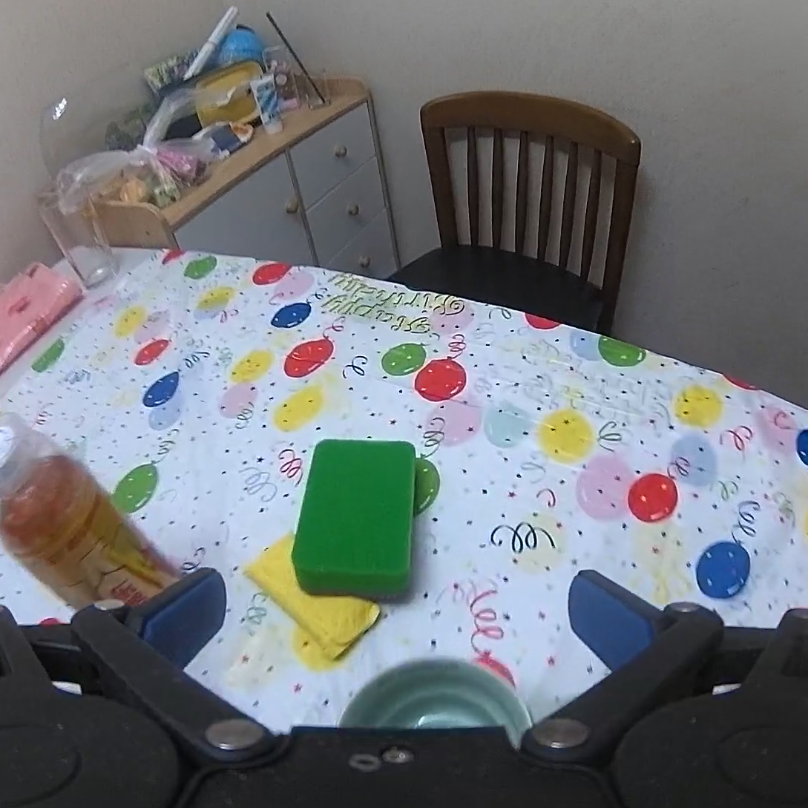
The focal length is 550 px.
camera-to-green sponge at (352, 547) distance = 0.315 m
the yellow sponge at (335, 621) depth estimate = 0.317 m
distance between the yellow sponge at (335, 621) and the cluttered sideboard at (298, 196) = 0.834 m
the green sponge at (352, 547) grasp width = 0.069 m
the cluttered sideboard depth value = 0.919 m
